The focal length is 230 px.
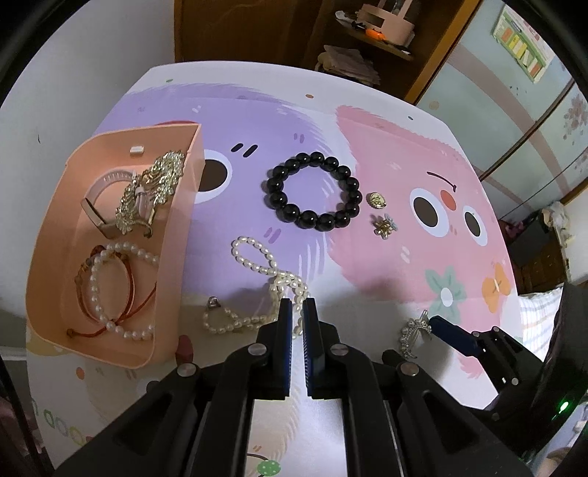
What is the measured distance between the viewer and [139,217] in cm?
12.4

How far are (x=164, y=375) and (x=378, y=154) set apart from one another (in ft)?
1.04

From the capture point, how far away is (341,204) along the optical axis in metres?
0.21

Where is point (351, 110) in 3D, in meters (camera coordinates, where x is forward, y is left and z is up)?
(0.289, -0.088, 0.212)

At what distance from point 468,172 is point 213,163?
1.452 feet

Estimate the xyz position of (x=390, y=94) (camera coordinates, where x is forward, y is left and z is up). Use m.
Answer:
(0.777, -0.442, 0.705)

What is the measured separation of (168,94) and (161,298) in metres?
0.30

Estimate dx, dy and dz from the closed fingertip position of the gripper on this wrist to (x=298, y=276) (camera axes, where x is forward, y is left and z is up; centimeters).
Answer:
(4.1, -0.5, 1.5)

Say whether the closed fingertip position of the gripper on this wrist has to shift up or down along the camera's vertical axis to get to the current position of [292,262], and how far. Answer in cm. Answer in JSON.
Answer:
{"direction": "up", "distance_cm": 2.4}

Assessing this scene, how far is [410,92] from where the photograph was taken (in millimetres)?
646

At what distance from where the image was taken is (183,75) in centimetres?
25.6

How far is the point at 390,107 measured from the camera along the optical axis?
13.12 inches

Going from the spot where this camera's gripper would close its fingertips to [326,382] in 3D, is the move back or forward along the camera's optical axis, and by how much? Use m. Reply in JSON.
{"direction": "back", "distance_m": 0.065}

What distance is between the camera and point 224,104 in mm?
235

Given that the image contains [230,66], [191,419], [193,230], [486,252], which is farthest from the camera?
[230,66]

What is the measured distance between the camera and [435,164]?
290 millimetres

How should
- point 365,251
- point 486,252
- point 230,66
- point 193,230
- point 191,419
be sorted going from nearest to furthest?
point 191,419, point 193,230, point 365,251, point 486,252, point 230,66

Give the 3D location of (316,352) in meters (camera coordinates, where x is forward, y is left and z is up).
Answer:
(0.076, -0.009, -0.037)

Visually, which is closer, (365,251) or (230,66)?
(365,251)

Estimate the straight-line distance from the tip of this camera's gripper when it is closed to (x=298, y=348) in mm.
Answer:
40

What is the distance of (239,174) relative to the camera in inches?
7.73

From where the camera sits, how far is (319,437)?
0.12m

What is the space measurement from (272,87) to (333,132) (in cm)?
12.7

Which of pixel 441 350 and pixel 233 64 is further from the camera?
pixel 233 64

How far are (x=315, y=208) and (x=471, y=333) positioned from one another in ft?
0.60

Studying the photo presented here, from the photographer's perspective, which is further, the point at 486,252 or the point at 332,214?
the point at 486,252

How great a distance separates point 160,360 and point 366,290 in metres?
0.16
